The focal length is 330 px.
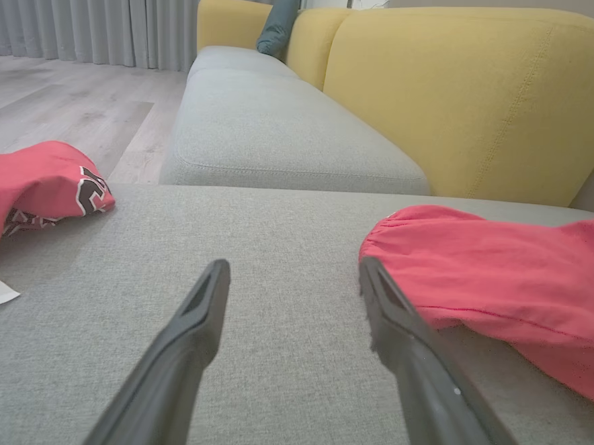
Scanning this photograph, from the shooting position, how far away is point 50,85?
2221 millimetres

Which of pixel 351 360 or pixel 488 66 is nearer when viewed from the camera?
pixel 351 360

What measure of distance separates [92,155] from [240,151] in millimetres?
1048

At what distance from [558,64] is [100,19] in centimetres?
374.9

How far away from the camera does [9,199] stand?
0.226m

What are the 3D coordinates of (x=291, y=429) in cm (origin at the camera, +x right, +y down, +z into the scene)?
(-0.3, 11.5, 17.5)

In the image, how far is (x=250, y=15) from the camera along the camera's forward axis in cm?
246.5

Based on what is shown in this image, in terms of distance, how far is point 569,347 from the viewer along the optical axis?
0.613 feet

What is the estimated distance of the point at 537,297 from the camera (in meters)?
0.212

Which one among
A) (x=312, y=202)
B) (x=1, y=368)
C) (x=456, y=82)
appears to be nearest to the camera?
(x=1, y=368)

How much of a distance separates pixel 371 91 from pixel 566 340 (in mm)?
1054

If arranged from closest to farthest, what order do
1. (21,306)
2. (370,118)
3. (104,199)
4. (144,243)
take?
(21,306) → (144,243) → (104,199) → (370,118)

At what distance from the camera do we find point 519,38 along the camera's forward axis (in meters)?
0.603

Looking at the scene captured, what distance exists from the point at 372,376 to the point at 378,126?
0.944 meters

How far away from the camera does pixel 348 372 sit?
209mm

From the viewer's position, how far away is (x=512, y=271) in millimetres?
233

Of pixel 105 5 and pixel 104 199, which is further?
pixel 105 5

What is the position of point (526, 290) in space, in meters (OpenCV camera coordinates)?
(0.153, 0.045, 0.215)

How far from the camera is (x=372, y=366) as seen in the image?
8.44 inches

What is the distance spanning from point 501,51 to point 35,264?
31.10 inches

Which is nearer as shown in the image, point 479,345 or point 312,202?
point 479,345

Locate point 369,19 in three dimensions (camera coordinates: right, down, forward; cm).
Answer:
(26.3, -73.4, 121.2)

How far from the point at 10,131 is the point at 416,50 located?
171.1cm
